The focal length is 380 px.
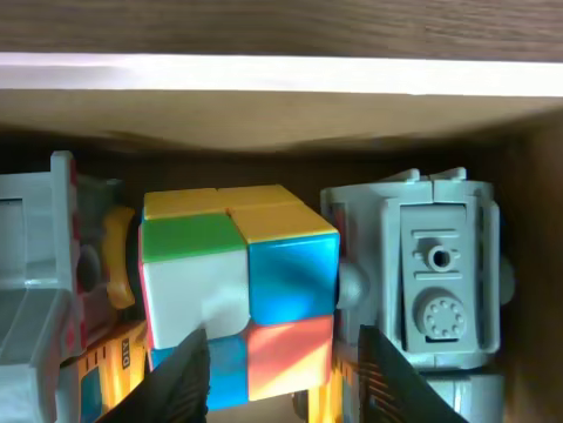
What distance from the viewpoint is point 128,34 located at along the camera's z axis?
6.72 inches

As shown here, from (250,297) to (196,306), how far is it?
15mm

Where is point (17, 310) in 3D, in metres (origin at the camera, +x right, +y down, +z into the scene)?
(-0.071, 0.026, 0.099)

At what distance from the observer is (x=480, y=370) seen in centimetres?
10.3

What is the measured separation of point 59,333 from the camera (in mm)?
99

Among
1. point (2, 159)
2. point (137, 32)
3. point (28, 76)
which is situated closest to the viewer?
point (28, 76)

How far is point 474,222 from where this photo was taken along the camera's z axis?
0.337 feet

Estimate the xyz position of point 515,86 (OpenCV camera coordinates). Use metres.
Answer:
(0.045, -0.024, 0.074)

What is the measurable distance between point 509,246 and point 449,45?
0.352 feet

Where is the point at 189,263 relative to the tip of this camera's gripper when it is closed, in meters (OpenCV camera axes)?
(-0.021, -0.021, 0.003)

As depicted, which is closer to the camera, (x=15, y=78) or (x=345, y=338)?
(x=15, y=78)

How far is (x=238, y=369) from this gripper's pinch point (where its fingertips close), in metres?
0.016

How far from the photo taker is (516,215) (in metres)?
0.110

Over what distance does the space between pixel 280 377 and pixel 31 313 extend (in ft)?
0.230

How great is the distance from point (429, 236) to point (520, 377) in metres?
0.050

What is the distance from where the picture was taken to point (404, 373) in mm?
70

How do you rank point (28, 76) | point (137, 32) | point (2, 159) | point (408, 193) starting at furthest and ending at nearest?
point (137, 32) → point (2, 159) → point (408, 193) → point (28, 76)

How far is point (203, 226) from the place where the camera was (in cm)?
11.1

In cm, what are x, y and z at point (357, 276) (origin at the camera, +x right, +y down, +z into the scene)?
(2.1, 1.8, 10.8)

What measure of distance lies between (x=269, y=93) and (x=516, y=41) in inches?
6.24

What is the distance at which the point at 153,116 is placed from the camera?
0.091 m

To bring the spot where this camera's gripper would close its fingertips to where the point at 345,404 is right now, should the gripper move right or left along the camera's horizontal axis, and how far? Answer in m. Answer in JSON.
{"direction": "right", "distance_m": 0.021}

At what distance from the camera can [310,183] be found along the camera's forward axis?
161 millimetres

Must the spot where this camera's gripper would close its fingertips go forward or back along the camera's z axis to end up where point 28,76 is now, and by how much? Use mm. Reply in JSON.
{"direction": "back", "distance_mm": 24}

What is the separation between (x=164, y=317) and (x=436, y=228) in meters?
0.075

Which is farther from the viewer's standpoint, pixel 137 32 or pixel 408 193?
pixel 137 32
